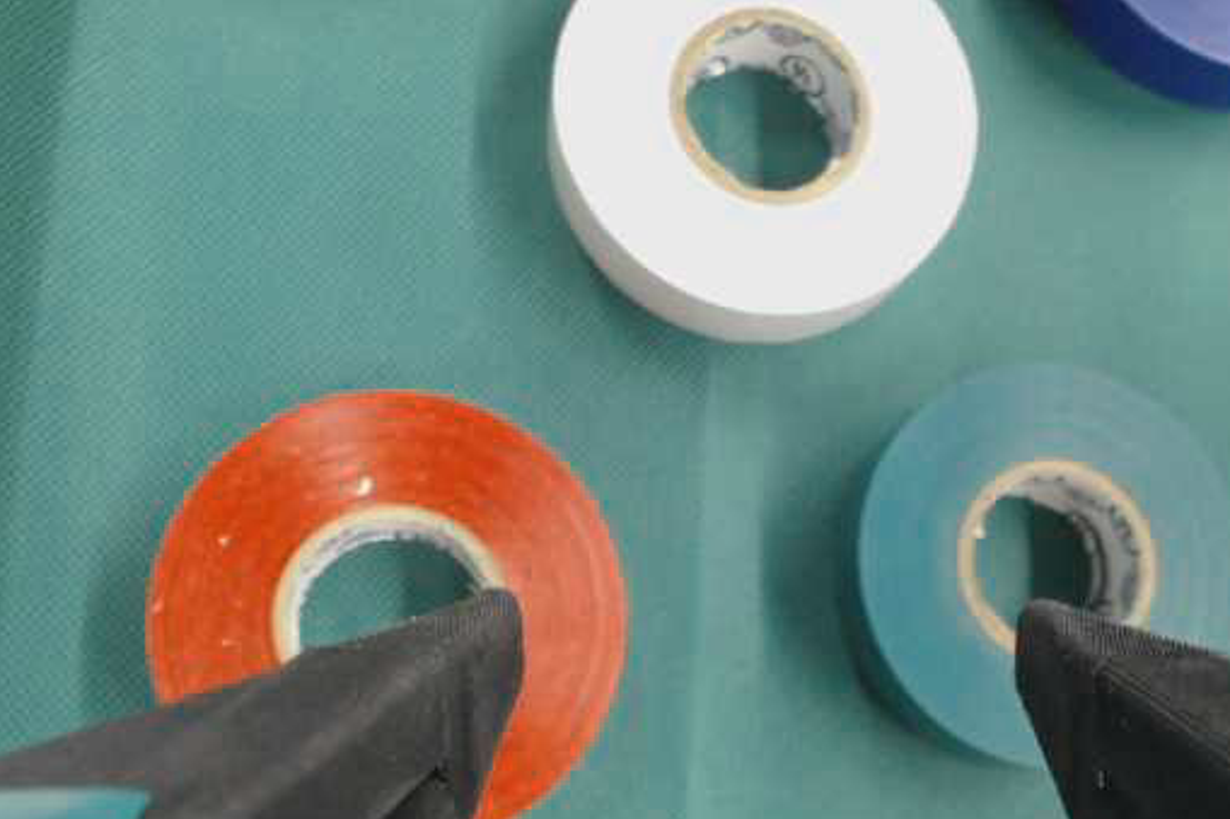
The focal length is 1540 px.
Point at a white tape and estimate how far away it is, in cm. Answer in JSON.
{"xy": [733, 262], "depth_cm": 26.7}
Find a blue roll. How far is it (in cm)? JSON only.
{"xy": [1062, 438], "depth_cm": 27.4}
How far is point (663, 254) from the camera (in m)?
0.264
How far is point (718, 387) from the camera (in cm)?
28.2
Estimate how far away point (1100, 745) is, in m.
0.140
